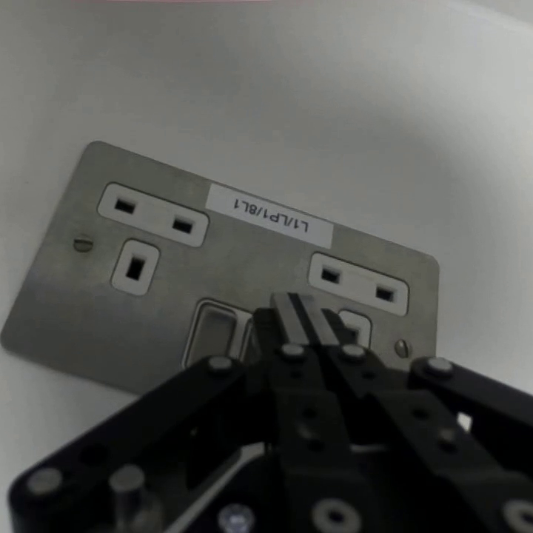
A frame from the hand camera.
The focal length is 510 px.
Between the white label at pixel (235, 204) and the socket at pixel (133, 208), which has the larger pixel column number, counting from the image's left edge: the white label at pixel (235, 204) or the socket at pixel (133, 208)?
Answer:
the white label
If the socket at pixel (133, 208) got shoved away from the white label at pixel (235, 204), would it move to the right from the camera's view?
Answer:
no
